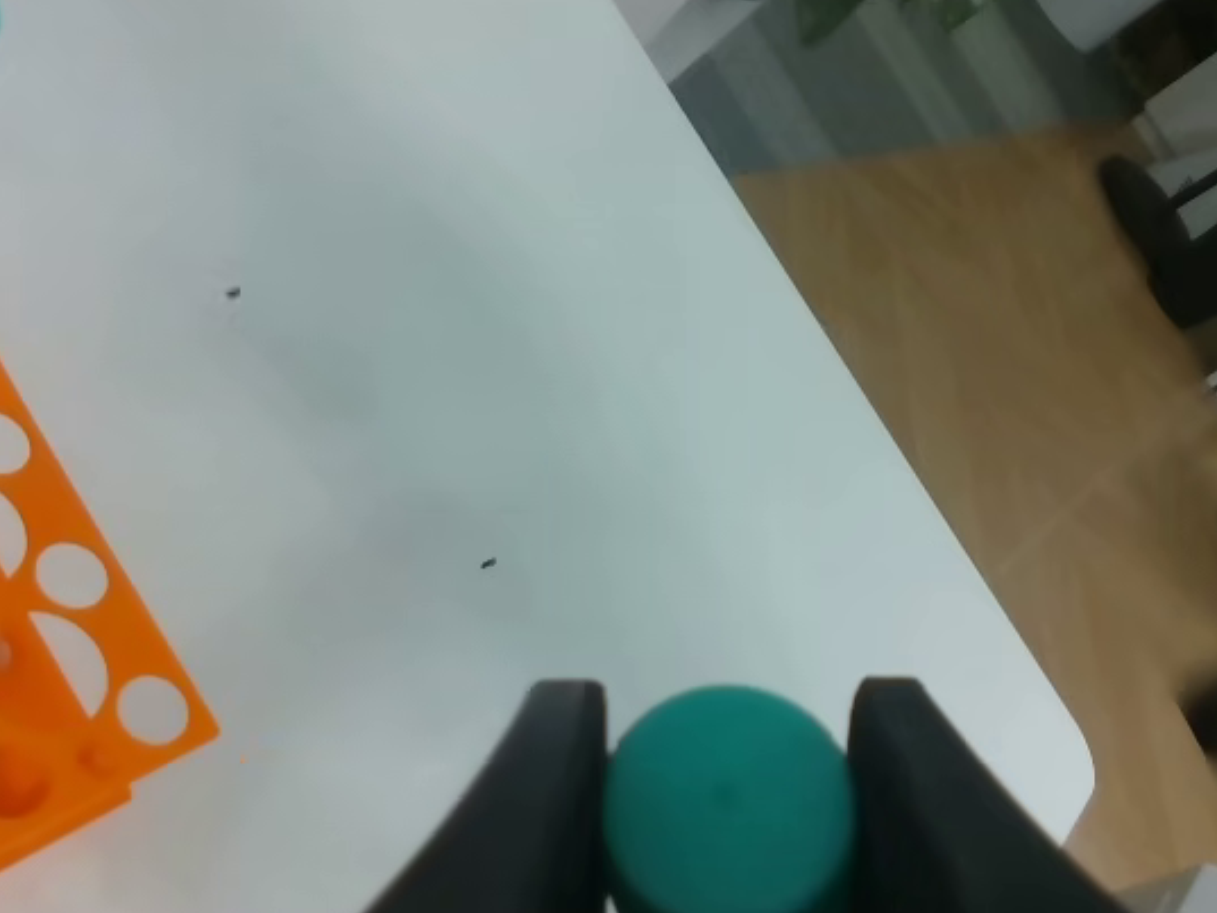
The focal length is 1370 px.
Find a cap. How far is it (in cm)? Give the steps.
Pixel: (726, 812)
Edges: (606, 833), (853, 833)
Size in pixels = 853 - 606 = 247 px
Real size ≈ 1.9 cm
Distance from the camera = focal length × real size / size in pixels = 1370 × 1.9 / 247 = 10.5 cm
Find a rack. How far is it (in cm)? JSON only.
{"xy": [30, 653], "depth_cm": 32.4}
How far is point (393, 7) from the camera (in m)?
0.536
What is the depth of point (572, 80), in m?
0.589
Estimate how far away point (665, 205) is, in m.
0.593
